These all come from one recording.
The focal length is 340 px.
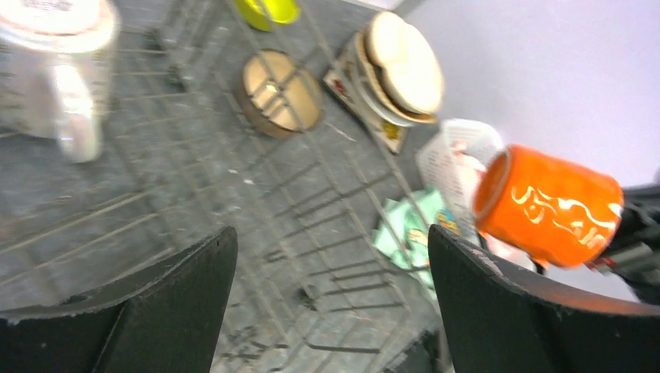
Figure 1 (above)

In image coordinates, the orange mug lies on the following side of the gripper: right.
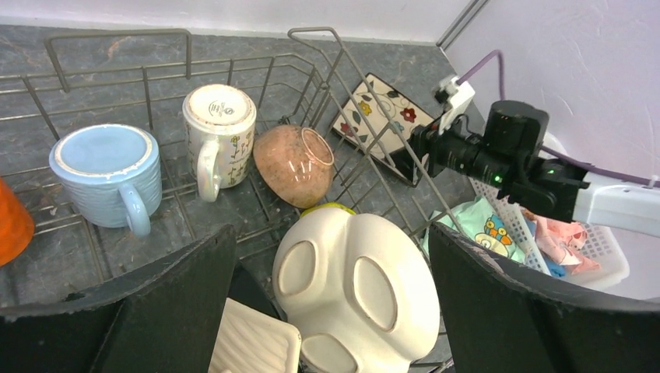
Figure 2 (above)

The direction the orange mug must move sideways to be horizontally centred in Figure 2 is right.
